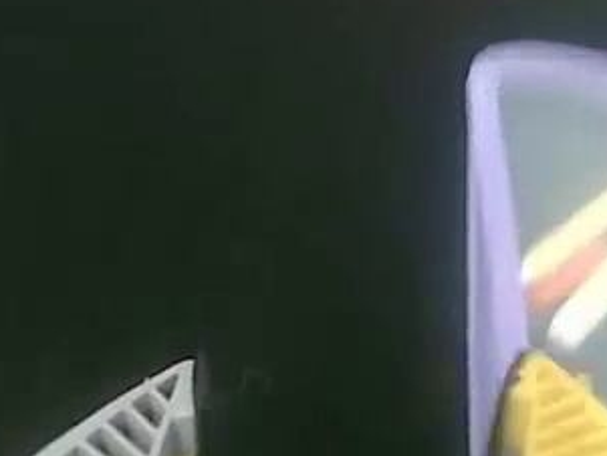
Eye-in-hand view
The additional distance from the camera to the spot at pixel x=361, y=146, beyond the spot at pixel x=301, y=440, is 6.7 cm.
The distance between the lens and the spot at pixel x=247, y=279 is 28.5 cm.
Going straight from the spot at pixel x=361, y=146 to the spot at pixel x=301, y=440 covers 11.3 cm.
As the crow flies, the spot at pixel x=247, y=279 to the spot at pixel x=176, y=39 is 10.3 cm.
The camera depth at the spot at pixel x=240, y=378 is 26.6 cm.
The camera depth at the spot at pixel x=186, y=160 is 30.6 cm.
